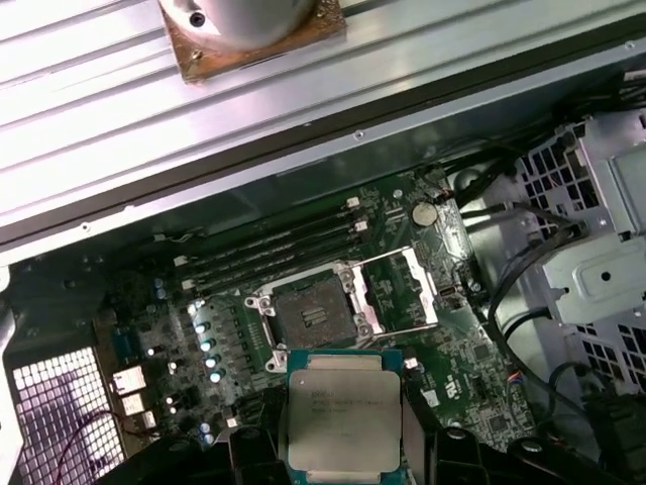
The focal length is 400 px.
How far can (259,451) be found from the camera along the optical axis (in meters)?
0.102

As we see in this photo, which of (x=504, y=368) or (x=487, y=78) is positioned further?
(x=504, y=368)

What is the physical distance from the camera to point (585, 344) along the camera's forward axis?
0.328 metres

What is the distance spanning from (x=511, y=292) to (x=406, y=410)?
0.247 m

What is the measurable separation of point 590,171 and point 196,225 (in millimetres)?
279

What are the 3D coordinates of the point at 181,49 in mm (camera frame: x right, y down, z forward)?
(-126, -179, 360)

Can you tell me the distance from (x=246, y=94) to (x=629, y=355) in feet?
1.206

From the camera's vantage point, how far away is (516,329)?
1.123 ft

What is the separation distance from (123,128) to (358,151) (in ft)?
0.861

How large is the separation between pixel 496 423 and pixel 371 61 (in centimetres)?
33.0

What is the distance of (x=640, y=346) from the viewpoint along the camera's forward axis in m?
0.266

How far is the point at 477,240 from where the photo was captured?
34.9 centimetres

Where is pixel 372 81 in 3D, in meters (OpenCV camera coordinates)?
(0.047, -0.149, 0.361)

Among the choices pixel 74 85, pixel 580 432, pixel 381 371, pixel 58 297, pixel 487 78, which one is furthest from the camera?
pixel 74 85

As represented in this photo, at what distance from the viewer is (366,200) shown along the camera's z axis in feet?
1.110

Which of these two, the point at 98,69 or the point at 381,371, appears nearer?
the point at 381,371

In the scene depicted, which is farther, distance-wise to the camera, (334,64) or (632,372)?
(334,64)

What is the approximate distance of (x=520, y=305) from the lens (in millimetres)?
344

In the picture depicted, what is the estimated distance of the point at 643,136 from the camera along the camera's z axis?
0.253 meters

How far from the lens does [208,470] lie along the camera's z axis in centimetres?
10.1

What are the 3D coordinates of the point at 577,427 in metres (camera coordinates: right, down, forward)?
(0.207, 0.146, 0.318)

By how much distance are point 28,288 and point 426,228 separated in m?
0.277

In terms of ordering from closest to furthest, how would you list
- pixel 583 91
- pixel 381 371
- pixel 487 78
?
pixel 381 371, pixel 487 78, pixel 583 91
